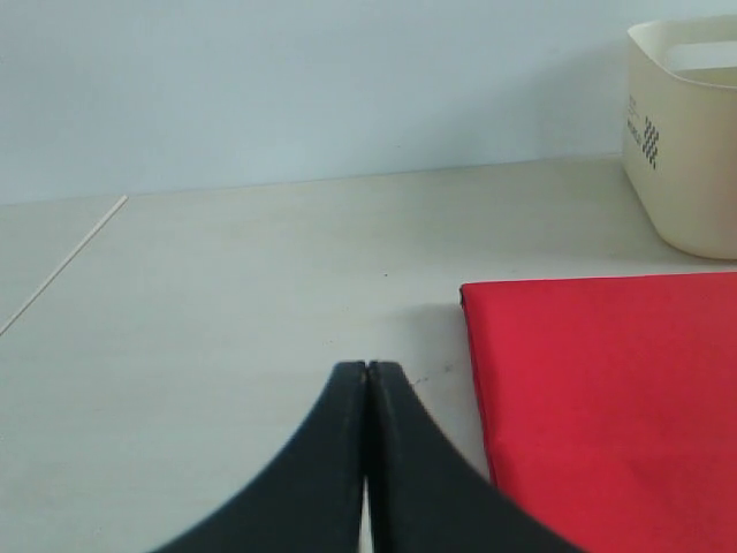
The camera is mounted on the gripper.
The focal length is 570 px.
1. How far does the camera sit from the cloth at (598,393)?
Roughly 34.8 cm
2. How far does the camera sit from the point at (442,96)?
Roughly 64.1 cm
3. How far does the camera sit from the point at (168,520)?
Roughly 32.8 cm
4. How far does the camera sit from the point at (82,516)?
Roughly 33.8 cm
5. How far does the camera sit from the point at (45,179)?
Roughly 73.2 cm
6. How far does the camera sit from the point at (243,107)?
Roughly 66.5 cm
